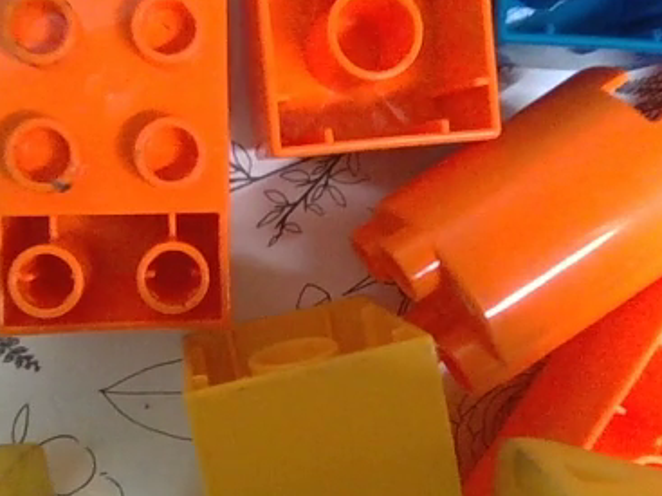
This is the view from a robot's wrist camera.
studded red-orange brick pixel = column 105, row 89
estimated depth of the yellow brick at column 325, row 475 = 0.088 m.
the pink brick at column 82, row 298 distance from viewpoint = Not in frame.
